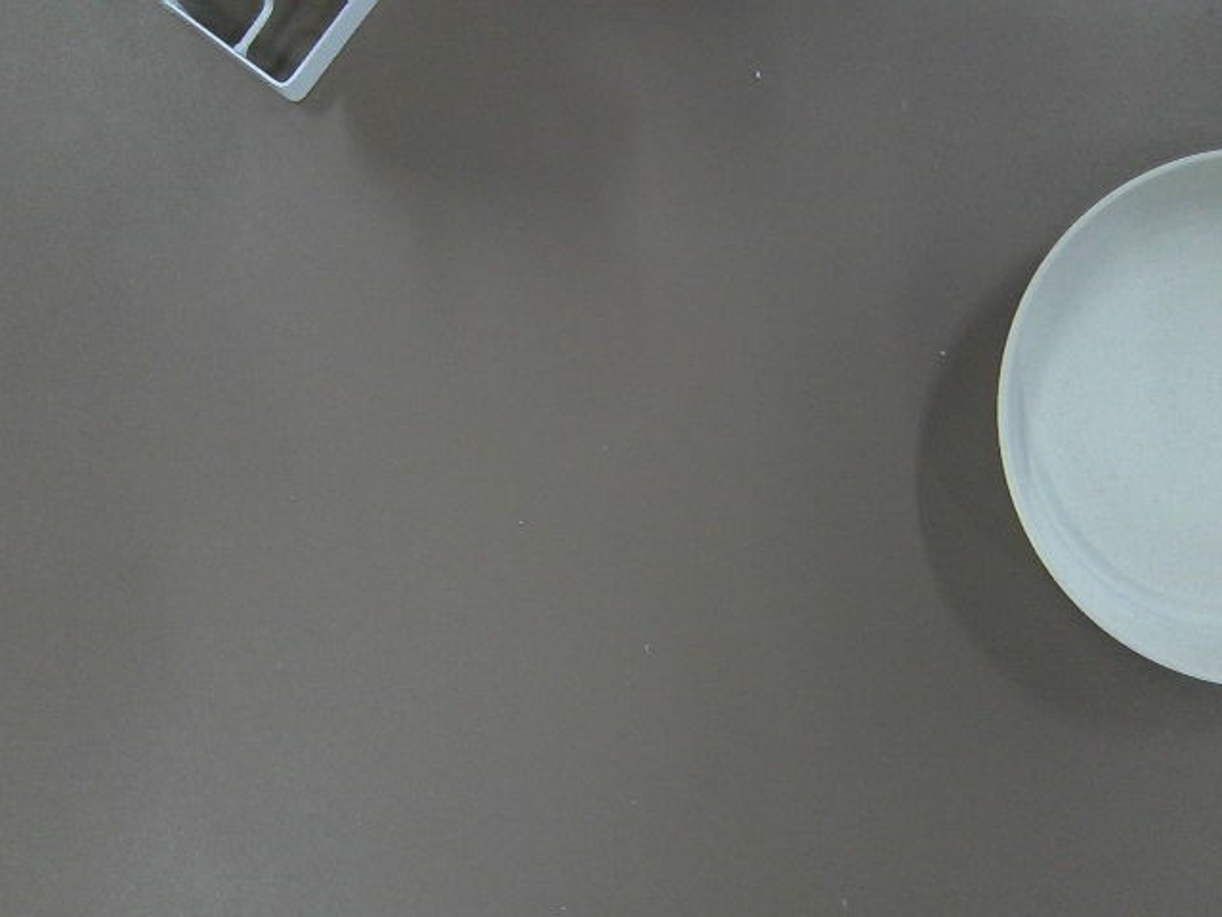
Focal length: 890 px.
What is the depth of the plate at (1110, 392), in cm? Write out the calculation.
Actual size ≈ 15.8 cm
Opposite edges: (1110, 195), (1110, 633)
Size in the image = 633 − 195 = 438 px
Distance = focal length × actual size / size in the image = 890 × 15.8 / 438 = 32.1 cm
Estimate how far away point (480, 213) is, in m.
0.355
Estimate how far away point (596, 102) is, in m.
0.355
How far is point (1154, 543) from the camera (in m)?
0.341
